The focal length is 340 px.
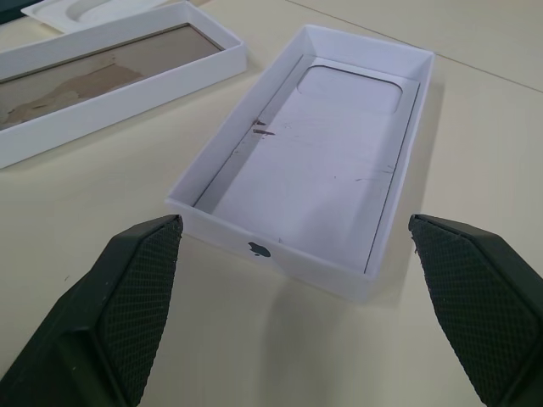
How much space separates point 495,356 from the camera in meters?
0.064

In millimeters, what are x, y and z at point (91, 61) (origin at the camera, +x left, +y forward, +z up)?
(134, 253, 109)

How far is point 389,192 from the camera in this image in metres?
0.182

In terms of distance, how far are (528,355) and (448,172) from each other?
15.1cm

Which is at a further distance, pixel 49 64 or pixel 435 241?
pixel 49 64

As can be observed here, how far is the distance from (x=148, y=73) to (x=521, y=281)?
0.827ft

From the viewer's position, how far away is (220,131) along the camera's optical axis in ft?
0.639

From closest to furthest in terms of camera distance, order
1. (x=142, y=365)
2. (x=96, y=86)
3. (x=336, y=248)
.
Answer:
(x=142, y=365) < (x=336, y=248) < (x=96, y=86)

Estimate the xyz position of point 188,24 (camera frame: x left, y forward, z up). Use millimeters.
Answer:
(68, 291, 157)

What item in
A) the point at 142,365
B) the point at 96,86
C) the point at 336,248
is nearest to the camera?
the point at 142,365

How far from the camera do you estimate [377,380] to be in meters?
0.122

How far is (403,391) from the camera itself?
0.390 ft

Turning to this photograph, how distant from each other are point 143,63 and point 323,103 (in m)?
0.140

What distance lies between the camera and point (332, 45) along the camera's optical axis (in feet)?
0.855

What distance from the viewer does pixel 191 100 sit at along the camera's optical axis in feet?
0.746

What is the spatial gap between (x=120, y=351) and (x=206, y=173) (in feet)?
0.433

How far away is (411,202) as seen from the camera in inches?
7.00

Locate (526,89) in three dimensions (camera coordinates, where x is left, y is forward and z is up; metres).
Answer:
(-0.189, 0.241, 0.083)

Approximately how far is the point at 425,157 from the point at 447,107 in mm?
57

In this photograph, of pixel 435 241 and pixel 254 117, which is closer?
pixel 435 241

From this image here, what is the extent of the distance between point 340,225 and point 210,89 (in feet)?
0.442

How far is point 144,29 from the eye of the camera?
28.0 cm

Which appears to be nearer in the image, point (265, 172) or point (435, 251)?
point (435, 251)
